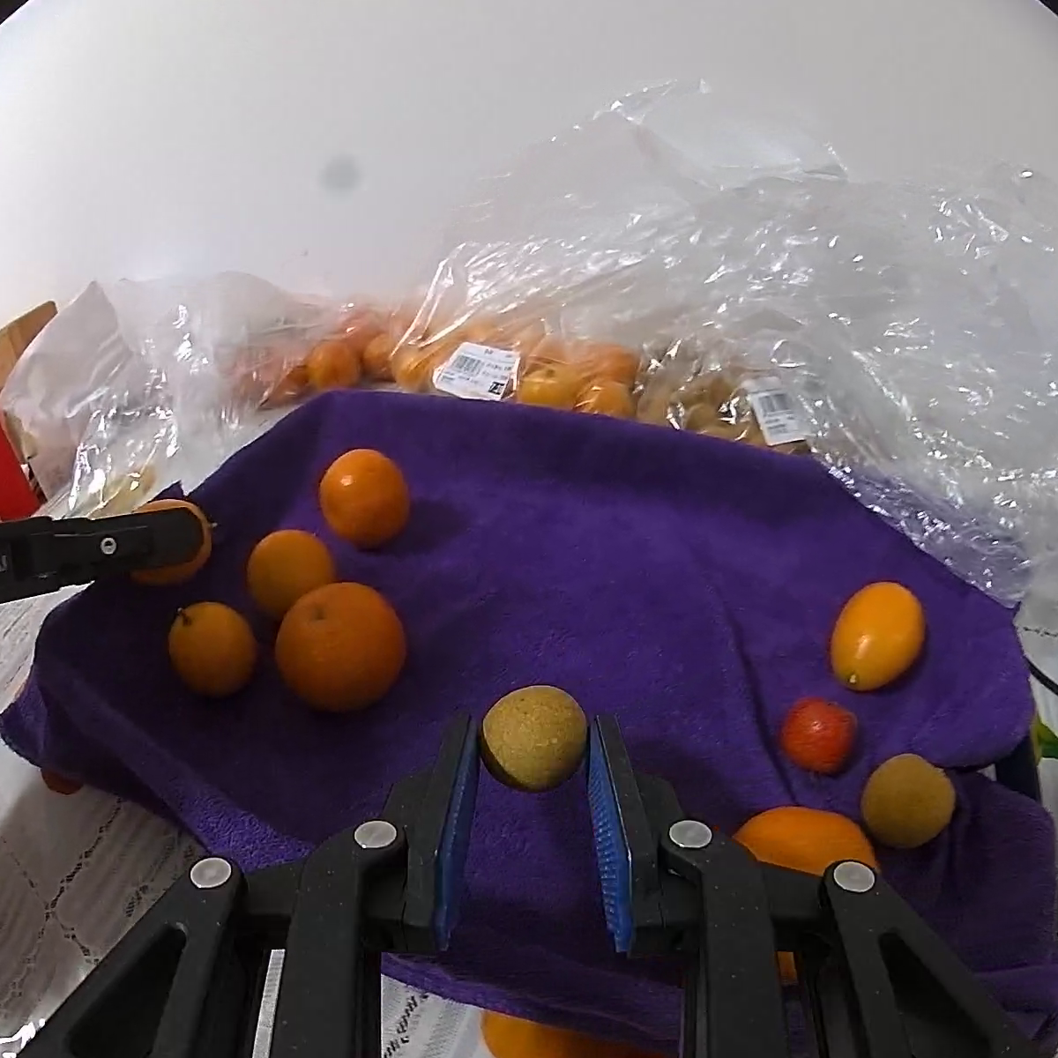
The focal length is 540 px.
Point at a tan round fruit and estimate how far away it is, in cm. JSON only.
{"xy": [533, 736], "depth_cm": 10.8}
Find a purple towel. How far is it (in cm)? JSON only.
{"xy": [611, 558], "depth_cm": 21.1}
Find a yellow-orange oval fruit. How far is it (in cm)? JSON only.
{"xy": [877, 635], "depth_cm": 14.9}
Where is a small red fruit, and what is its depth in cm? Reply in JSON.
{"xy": [818, 734], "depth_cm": 13.2}
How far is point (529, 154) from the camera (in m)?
0.26
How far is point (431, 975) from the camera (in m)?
0.09
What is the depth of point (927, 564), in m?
0.17
